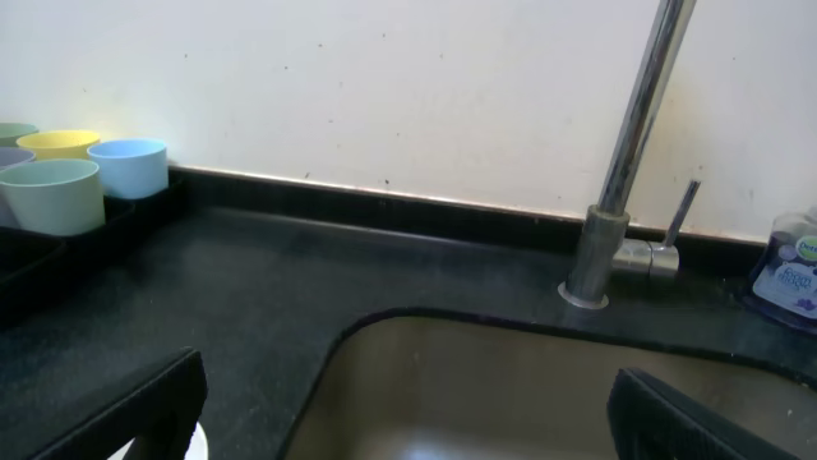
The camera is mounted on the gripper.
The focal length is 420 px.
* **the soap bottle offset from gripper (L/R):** right 12 in
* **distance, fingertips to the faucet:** 12 in
